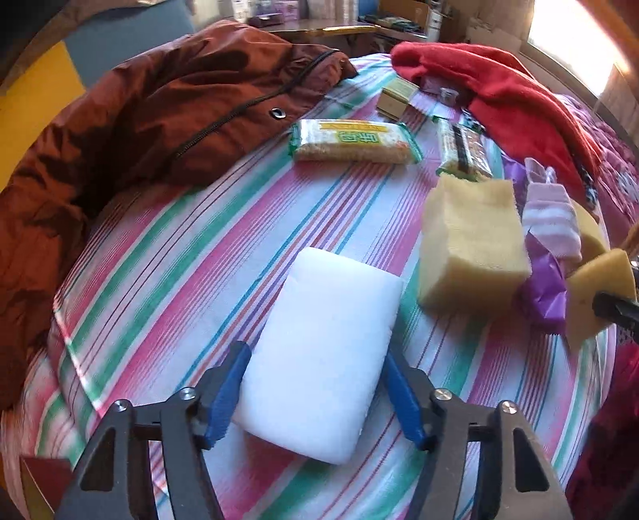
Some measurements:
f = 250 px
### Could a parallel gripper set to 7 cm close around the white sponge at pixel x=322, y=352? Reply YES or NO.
YES

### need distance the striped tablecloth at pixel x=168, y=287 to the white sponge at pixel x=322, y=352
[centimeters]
10.8 cm

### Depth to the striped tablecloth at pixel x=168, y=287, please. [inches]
5.5 in

